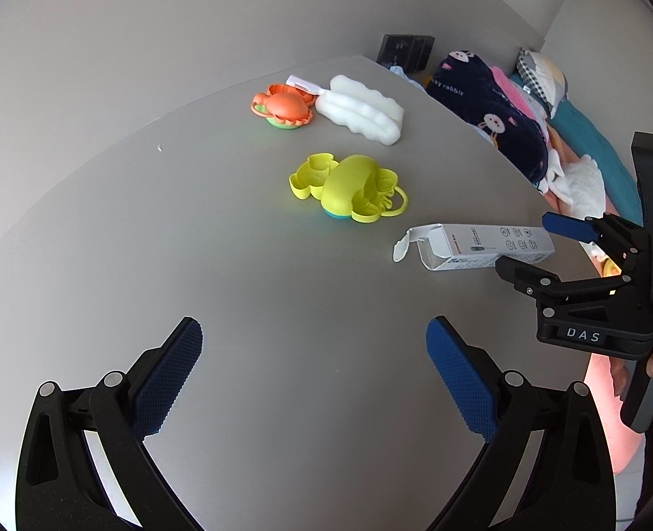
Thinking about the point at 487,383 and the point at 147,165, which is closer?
the point at 487,383

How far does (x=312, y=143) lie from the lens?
0.222 metres

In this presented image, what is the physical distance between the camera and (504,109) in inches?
15.03

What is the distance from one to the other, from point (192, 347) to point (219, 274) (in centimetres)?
7.4

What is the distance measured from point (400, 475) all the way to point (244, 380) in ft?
0.371

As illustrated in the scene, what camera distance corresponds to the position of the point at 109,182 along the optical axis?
0.172 meters

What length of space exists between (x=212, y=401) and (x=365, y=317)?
10.5 cm

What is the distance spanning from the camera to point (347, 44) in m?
0.297

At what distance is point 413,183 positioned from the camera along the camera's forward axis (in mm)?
224

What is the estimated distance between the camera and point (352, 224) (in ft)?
0.637

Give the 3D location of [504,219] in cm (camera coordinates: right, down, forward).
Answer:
(17.9, -4.3, 23.2)

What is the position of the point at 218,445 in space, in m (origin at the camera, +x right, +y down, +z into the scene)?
(-0.058, 0.101, 0.122)

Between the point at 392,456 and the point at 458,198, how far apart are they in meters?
0.215

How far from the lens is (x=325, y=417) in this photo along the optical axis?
14.0cm

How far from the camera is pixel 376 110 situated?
0.214 metres

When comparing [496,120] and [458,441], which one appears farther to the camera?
[496,120]

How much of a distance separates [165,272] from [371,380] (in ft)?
0.471

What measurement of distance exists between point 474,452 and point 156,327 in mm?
226

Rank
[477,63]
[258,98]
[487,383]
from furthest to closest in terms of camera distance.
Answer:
[477,63] → [258,98] → [487,383]

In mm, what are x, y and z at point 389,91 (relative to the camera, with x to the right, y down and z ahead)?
(81, -216, 290)

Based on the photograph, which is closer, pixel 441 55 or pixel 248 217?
pixel 248 217

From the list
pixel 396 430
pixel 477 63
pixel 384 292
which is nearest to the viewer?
pixel 396 430

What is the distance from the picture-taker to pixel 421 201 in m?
0.216
